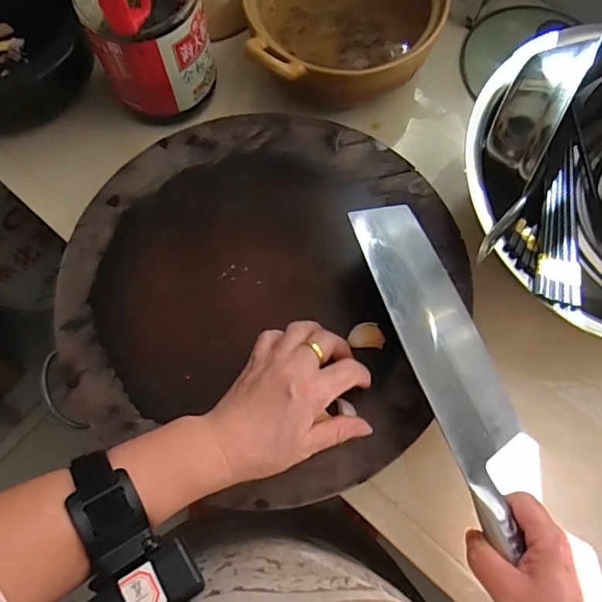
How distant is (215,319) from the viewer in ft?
1.431

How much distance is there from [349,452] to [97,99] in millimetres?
460

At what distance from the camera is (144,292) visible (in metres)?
0.434

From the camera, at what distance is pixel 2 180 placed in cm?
53.4

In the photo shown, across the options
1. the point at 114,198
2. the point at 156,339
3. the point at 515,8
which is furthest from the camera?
the point at 515,8

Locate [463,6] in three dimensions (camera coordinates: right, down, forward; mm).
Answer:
(191, -345, 574)

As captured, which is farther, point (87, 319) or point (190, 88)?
point (190, 88)

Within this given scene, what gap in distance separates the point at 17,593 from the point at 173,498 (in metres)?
0.089

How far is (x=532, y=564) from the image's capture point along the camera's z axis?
31.6cm

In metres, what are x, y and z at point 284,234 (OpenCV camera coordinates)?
(-0.016, -0.062, 0.460)

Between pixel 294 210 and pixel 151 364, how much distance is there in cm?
19.3

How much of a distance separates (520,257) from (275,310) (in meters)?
0.212

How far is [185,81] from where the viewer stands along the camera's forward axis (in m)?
0.491

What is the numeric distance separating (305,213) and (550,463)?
327 mm

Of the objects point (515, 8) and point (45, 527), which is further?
point (515, 8)

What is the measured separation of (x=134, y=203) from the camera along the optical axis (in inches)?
18.25

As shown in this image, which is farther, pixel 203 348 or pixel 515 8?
pixel 515 8

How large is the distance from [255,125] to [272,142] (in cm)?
2.6

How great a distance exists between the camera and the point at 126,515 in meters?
0.283

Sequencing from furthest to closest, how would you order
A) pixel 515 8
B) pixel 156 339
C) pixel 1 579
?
1. pixel 515 8
2. pixel 156 339
3. pixel 1 579

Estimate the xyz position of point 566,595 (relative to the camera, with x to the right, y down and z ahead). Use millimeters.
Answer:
(161, 179, 297)

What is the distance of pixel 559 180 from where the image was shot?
1.445 feet

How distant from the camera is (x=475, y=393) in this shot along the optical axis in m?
0.385
